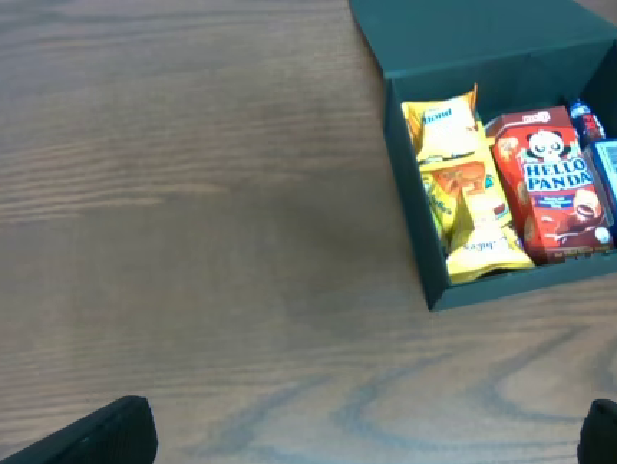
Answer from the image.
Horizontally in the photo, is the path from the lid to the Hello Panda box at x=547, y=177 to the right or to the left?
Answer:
Right
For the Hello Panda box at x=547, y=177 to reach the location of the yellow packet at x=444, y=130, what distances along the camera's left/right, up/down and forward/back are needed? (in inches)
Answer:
3.3 inches left / 1.5 inches up / 0.0 inches forward
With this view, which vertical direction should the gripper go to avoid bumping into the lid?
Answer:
Down
